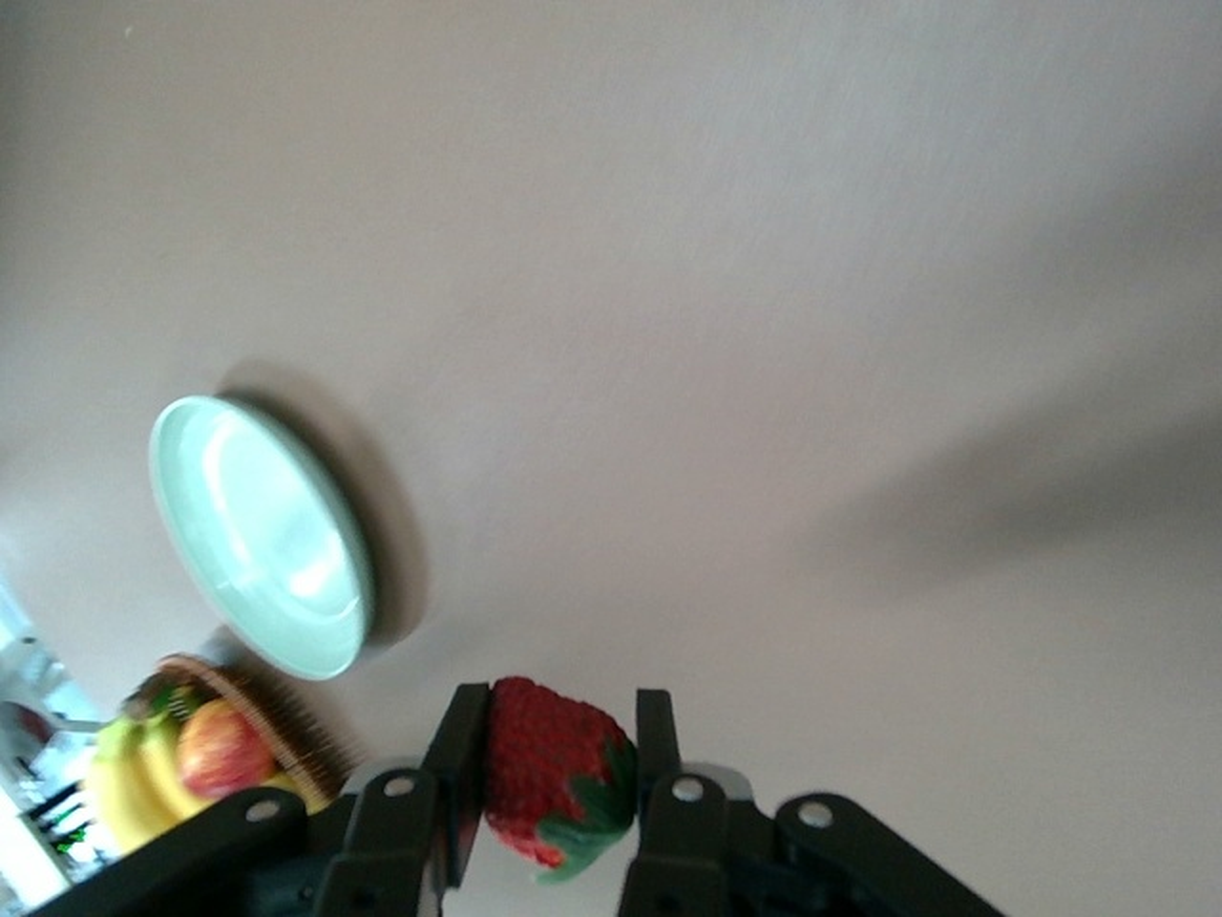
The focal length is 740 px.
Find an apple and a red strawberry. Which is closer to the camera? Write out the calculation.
Apple: pixel (226, 759), depth ≈ 52.3 cm
Red strawberry: pixel (562, 759), depth ≈ 13.6 cm
Depths: 13.6 < 52.3
Answer: red strawberry
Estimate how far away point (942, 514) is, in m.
0.244
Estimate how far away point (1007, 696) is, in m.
0.256
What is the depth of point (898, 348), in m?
0.232
